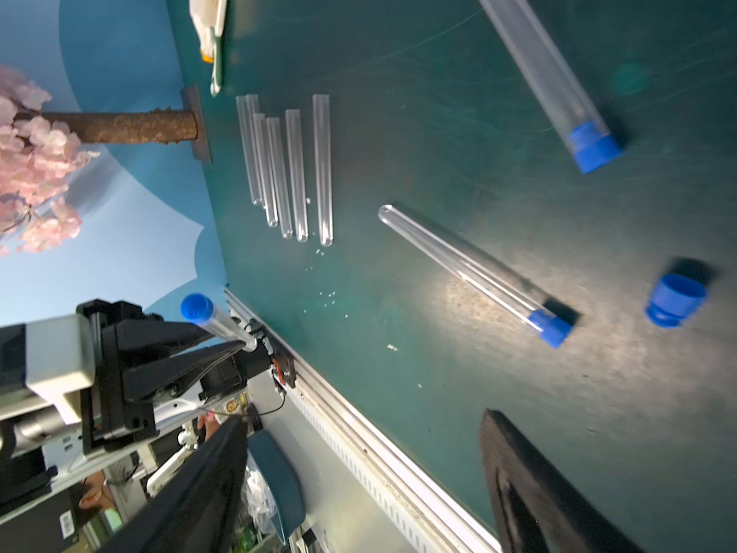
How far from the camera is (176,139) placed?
2.055 ft

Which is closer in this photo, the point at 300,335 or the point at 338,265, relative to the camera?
the point at 338,265

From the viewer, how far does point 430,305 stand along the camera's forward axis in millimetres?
266

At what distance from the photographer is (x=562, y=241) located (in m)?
0.176

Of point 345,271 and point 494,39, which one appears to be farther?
point 345,271

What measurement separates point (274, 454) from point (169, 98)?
835 mm

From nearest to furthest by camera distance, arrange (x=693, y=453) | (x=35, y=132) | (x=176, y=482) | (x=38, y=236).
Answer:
(x=176, y=482) → (x=693, y=453) → (x=35, y=132) → (x=38, y=236)

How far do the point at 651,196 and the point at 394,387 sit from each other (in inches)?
10.37

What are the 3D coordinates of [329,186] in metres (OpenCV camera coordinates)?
(-0.042, -0.091, 0.326)

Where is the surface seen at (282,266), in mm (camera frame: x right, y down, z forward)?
(-137, -17, 483)

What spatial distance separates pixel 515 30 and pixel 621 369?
0.178 metres

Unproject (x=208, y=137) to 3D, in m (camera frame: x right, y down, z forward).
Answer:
(-0.322, -0.262, 0.599)

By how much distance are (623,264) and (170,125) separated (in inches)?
29.52

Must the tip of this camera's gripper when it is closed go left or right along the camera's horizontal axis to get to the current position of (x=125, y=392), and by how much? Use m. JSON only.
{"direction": "left", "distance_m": 0.159}

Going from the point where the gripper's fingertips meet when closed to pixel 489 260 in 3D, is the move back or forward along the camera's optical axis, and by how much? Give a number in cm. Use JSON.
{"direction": "forward", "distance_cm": 11.5}

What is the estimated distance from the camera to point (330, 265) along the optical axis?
371 mm

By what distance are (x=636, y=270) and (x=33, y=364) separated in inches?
11.42

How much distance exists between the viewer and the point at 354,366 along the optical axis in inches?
15.47

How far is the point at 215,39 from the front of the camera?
42.5cm

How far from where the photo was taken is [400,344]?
312mm

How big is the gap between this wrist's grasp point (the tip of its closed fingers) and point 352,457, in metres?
0.416

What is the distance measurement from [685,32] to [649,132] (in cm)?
3.4

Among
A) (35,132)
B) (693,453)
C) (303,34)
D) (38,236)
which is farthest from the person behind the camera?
(38,236)

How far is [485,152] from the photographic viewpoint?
7.63 inches

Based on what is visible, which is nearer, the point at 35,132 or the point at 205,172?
the point at 35,132

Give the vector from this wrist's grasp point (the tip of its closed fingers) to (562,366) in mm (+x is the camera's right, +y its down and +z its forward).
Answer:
(122, 5, 100)

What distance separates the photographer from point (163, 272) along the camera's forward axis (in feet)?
2.440
